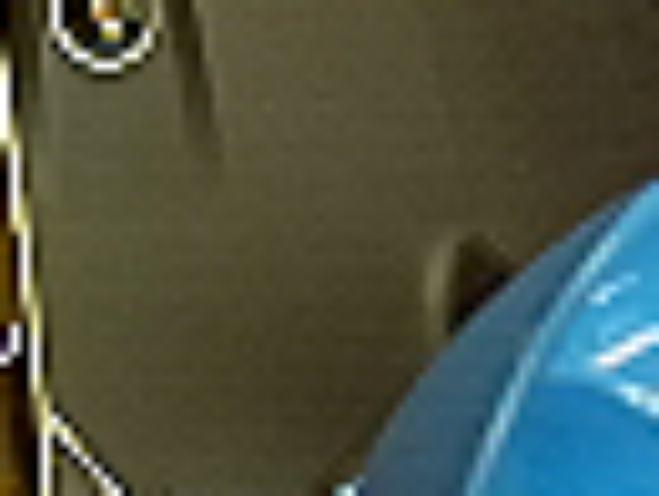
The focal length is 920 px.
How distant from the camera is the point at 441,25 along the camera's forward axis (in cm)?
51.4

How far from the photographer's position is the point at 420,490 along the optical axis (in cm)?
12.5

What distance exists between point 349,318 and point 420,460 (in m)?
0.306

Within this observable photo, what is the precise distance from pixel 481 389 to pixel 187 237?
0.320m

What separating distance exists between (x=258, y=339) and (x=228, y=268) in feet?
0.120

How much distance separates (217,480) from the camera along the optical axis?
40.7 cm

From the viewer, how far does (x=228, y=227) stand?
43.7 centimetres

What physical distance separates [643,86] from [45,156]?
1.144 ft

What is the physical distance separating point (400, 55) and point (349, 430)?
195 mm

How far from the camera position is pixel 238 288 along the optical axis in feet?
1.407

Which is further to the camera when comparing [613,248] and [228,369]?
[228,369]

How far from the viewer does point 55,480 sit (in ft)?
1.283

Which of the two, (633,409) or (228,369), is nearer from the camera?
(633,409)

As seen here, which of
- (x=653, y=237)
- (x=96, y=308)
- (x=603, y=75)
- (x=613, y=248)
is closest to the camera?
(x=613, y=248)

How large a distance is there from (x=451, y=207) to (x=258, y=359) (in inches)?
4.99

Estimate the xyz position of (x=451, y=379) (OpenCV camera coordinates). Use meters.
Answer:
(0.017, 0.019, 0.138)

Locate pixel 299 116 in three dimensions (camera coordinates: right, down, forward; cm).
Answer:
(-1.6, -6.5, 46.4)

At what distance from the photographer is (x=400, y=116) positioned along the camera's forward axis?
0.480 metres

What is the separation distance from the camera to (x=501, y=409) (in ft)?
0.386

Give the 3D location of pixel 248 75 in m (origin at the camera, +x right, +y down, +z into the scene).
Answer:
(-0.041, -0.086, 0.462)

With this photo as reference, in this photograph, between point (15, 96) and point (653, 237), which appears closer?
point (653, 237)

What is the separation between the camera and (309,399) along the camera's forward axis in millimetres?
423

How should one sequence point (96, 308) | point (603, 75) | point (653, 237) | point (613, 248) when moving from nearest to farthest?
point (613, 248) < point (653, 237) < point (96, 308) < point (603, 75)
